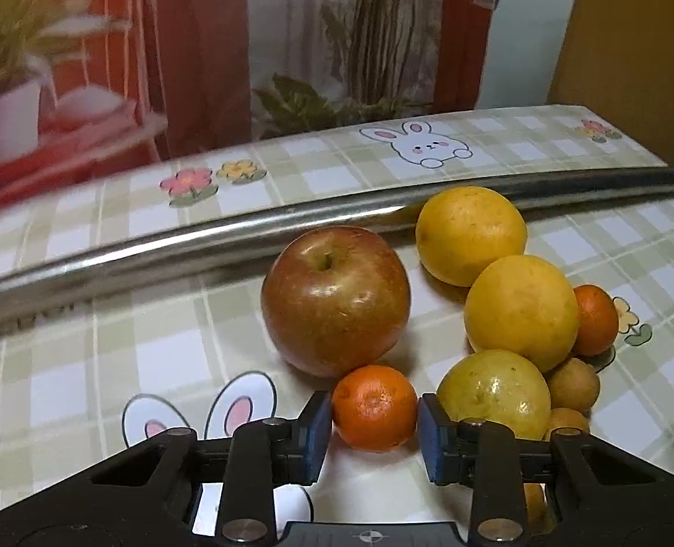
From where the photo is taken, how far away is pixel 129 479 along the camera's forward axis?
73 mm

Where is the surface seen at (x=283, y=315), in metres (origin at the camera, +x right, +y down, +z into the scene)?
(-0.021, 0.016, 0.165)

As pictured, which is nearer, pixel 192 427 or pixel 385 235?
pixel 192 427

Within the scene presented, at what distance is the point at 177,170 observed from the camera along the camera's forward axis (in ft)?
1.084

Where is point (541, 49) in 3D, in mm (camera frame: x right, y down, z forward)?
(478, -550, 861)

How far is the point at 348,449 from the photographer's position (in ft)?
0.562

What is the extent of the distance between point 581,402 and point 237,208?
0.239 m

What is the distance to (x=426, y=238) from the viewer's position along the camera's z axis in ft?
0.726

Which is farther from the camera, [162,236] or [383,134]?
[383,134]

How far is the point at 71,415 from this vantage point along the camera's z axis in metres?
0.172

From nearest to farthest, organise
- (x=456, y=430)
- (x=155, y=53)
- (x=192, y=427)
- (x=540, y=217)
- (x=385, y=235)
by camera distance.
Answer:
1. (x=456, y=430)
2. (x=192, y=427)
3. (x=385, y=235)
4. (x=540, y=217)
5. (x=155, y=53)

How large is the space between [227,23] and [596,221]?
44.8 cm

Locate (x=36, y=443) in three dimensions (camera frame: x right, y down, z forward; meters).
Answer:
(-0.146, 0.077, 0.159)

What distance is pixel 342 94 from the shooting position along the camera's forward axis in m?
0.578

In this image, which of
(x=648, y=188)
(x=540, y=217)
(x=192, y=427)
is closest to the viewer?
(x=192, y=427)

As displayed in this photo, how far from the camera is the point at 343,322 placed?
0.529 feet

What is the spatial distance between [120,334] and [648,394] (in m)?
0.288

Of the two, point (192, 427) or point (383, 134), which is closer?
point (192, 427)

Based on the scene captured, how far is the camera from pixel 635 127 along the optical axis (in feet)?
1.565

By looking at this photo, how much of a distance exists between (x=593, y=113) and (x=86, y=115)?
25.67 inches

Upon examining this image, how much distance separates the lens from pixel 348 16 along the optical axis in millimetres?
499

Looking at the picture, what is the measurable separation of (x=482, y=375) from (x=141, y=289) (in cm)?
18.6

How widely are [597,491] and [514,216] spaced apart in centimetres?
17.7
